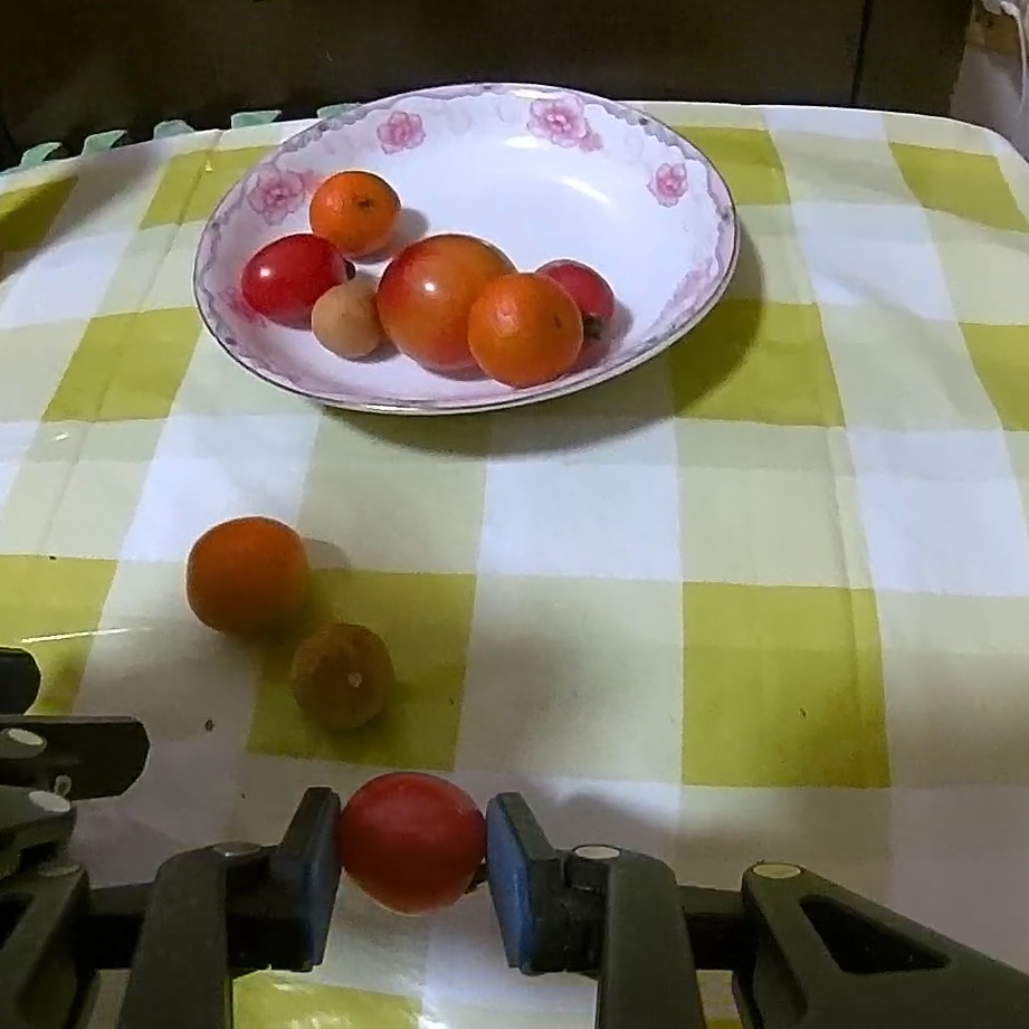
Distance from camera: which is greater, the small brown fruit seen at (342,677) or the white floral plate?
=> the white floral plate
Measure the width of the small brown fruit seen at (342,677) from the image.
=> 2.5 centimetres
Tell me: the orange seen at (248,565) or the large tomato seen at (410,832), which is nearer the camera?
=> the large tomato
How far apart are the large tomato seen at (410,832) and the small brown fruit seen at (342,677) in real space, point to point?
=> 7.1 centimetres
